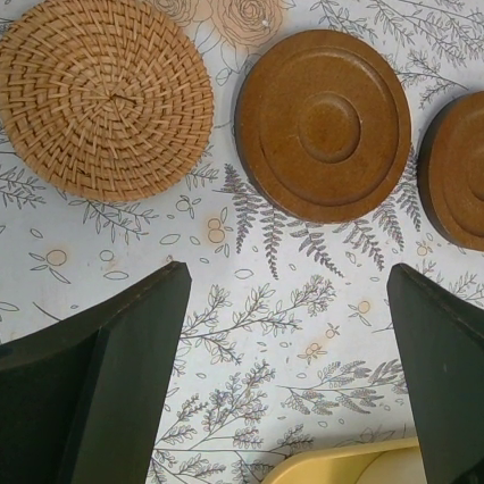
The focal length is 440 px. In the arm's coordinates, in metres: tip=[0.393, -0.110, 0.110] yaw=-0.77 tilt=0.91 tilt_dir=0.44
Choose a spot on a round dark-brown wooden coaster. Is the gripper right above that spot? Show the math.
Round dark-brown wooden coaster: at (483, 153)
Where the gripper would land: (215, 244)
Gap right in the image ≈ 0.183 m
Gap up in the image ≈ 0.056 m
Image right, in the arm's axes = (cos(yaw), sin(yaw)) = (cos(-0.77), sin(-0.77)) = (0.718, -0.696)
Image up, in the arm's axes = (-sin(yaw), cos(yaw)) = (0.696, 0.718)
Move = gap right × image right + gap up × image up = 0.183 × (0.718, -0.696) + 0.056 × (0.696, 0.718) = (0.170, -0.087) m
New position = tip + move = (0.393, -0.110) + (0.170, -0.087) = (0.563, -0.197) m
Length of the move = √(0.170² + (-0.087)²) = 0.191 m
Lined up (within 0.02 m)? 0.191 ≥ 0.02, so no
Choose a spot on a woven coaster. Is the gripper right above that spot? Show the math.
Woven coaster: at (105, 91)
Where the gripper would land: (215, 244)
Gap right in the image ≈ -0.055 m
Gap up in the image ≈ 0.077 m
Image right, in the arm's axes = (cos(yaw), sin(yaw)) = (cos(-0.77), sin(-0.77)) = (0.718, -0.696)
Image up, in the arm's axes = (-sin(yaw), cos(yaw)) = (0.696, 0.718)
Move = gap right × image right + gap up × image up = -0.055 × (0.718, -0.696) + 0.077 × (0.696, 0.718) = (0.014, 0.094) m
New position = tip + move = (0.393, -0.110) + (0.014, 0.094) = (0.407, -0.016) m
Length of the move = √(0.014² + 0.094²) = 0.095 m
Lined up (within 0.02 m)? 0.095 ≥ 0.02, so no
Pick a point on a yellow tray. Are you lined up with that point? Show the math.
Yellow tray: at (336, 466)
Where the gripper would land: (215, 244)
Gap right in the image ≈ 0.076 m
Gap up in the image ≈ -0.144 m
Image right, in the arm's axes = (cos(yaw), sin(yaw)) = (cos(-0.77), sin(-0.77)) = (0.718, -0.696)
Image up, in the arm's axes = (-sin(yaw), cos(yaw)) = (0.696, 0.718)
Move = gap right × image right + gap up × image up = 0.076 × (0.718, -0.696) + (-0.144) × (0.696, 0.718) = (-0.046, -0.156) m
New position = tip + move = (0.393, -0.110) + (-0.046, -0.156) = (0.347, -0.266) m
Length of the move = √((-0.046)² + (-0.156)²) = 0.163 m
Lined up (within 0.02 m)? 0.163 ≥ 0.02, so no
